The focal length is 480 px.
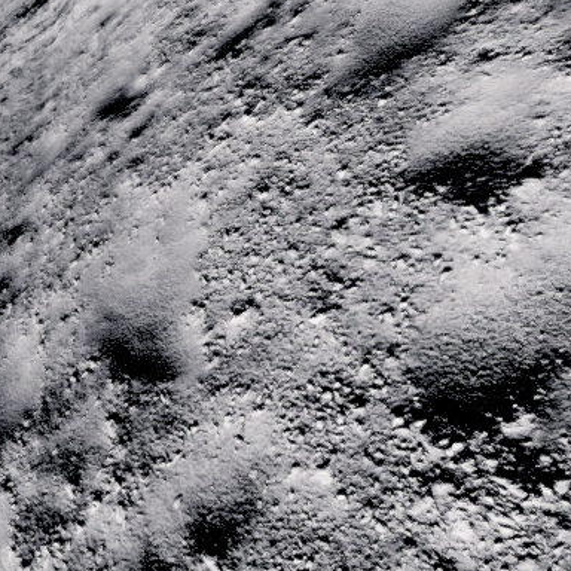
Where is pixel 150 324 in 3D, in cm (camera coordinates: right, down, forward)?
(-88, 25, 334)

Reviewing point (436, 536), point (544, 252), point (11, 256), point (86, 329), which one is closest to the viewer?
point (436, 536)

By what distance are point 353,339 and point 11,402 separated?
3176 millimetres

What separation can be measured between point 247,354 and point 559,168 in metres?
1.78

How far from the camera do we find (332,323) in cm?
235

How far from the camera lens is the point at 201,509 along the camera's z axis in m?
2.42

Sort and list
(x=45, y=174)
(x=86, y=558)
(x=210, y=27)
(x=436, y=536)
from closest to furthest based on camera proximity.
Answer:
(x=436, y=536)
(x=86, y=558)
(x=210, y=27)
(x=45, y=174)

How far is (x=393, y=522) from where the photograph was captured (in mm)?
1801

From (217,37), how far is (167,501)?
4.35 meters

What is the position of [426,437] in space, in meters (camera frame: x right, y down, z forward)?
(0.55, 0.59, 1.84)

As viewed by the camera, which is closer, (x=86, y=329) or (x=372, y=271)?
(x=372, y=271)

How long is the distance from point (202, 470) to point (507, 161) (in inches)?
83.3

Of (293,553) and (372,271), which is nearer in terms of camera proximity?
(293,553)

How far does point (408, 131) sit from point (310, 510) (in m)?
1.94

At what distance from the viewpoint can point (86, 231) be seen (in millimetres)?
4695

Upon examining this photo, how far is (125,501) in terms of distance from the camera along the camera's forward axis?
9.13 ft

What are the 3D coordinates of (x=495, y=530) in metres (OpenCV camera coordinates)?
(0.71, 0.81, 1.57)

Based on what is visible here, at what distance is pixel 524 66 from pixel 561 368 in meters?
1.52

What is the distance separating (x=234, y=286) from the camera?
2949mm

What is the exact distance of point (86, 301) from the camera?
159 inches

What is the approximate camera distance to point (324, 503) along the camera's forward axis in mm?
2015

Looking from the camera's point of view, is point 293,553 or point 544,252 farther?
point 293,553

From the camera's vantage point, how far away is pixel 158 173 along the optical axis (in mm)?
4244
